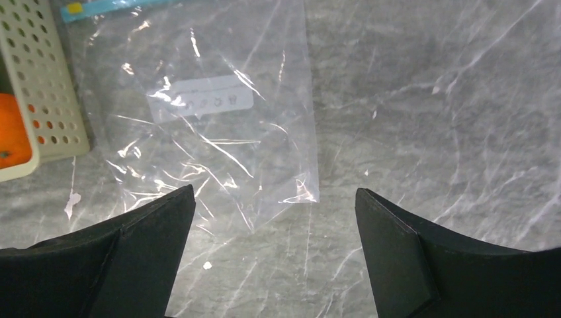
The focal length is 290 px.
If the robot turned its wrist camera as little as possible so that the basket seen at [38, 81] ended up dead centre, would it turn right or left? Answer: Left
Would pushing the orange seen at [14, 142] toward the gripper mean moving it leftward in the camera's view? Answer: No
